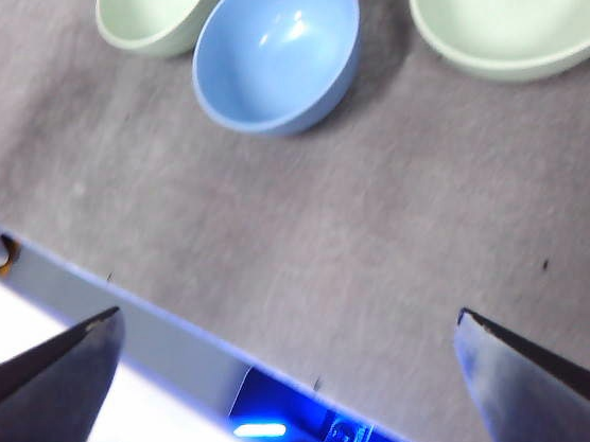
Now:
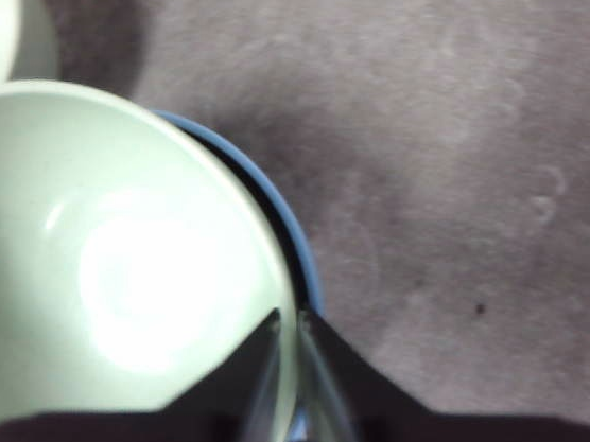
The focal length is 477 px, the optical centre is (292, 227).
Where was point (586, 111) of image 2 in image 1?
out of view
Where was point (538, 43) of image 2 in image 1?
out of view
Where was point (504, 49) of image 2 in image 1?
out of view
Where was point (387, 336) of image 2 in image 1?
[390, 82]
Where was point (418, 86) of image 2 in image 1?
out of view
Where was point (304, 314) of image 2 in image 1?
on the gripper
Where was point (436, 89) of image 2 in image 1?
out of view
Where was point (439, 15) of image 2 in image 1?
out of view
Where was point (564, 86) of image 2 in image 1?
out of view
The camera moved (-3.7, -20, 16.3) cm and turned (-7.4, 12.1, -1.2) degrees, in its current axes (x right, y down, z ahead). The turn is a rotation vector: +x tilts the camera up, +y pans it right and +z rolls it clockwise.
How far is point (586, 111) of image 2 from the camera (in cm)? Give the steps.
In image 1: out of view, so can't triangulate
Depth ≈ 18.5 cm
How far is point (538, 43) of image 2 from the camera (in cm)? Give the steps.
In image 1: out of view, so can't triangulate
Depth ≈ 19.3 cm
